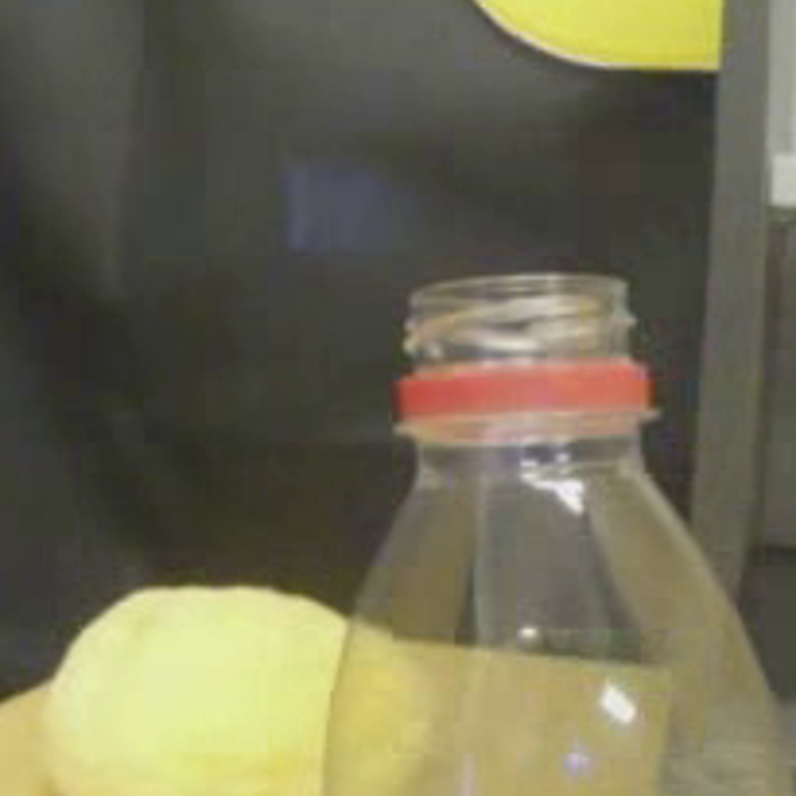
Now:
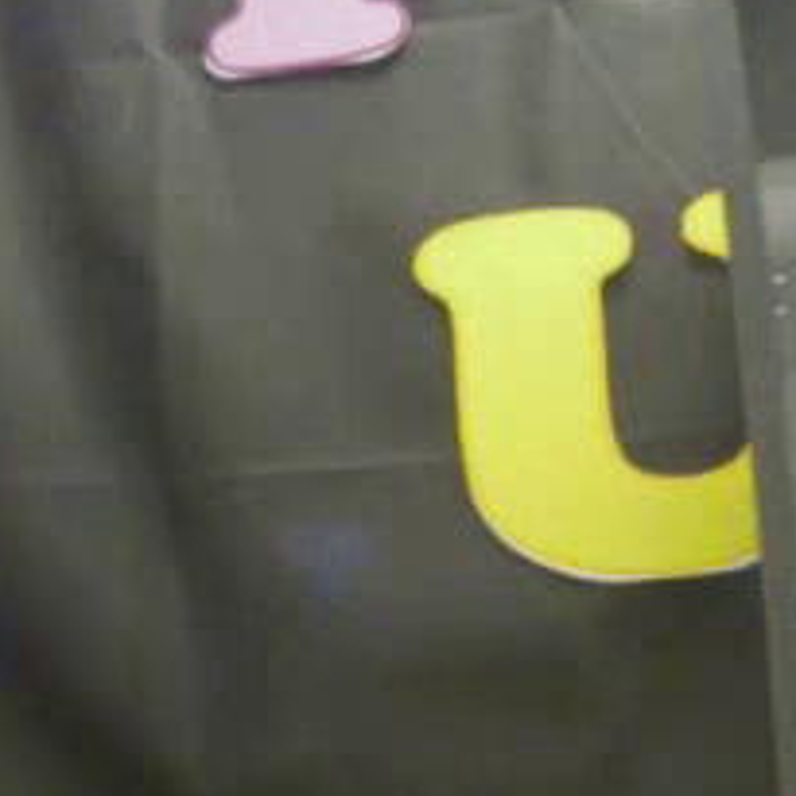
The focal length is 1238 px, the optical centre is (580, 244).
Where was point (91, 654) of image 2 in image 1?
[27, 114]
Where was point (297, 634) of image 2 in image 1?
[242, 98]
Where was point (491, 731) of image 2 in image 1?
[426, 222]
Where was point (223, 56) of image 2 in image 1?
out of view
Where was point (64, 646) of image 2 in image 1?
[1, 105]
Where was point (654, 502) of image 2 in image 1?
out of view
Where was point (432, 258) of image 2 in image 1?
out of view
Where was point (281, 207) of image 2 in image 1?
out of view
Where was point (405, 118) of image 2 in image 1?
out of view
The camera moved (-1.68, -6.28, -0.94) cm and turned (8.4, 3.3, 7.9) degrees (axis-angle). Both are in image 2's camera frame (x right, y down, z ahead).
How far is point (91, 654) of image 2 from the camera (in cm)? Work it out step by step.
Match in image 1: (27, 114)
Lens distortion: too large to triangulate
Estimated depth ≈ 18.9 cm
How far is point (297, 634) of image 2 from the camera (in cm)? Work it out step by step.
Match in image 1: (242, 98)
Lens distortion: too large to triangulate
Estimated depth ≈ 19.0 cm
